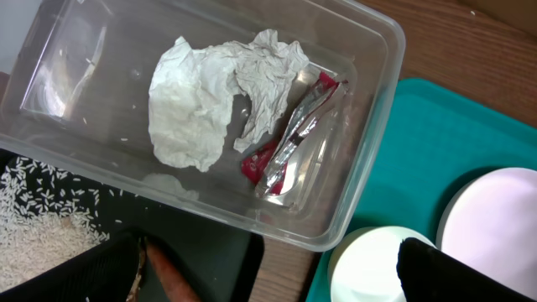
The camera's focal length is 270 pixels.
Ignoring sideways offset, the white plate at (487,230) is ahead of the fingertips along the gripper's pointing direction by 18.2cm.
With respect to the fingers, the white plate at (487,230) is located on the right.
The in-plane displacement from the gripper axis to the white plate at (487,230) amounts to 26.6cm to the right and 15.7cm down.
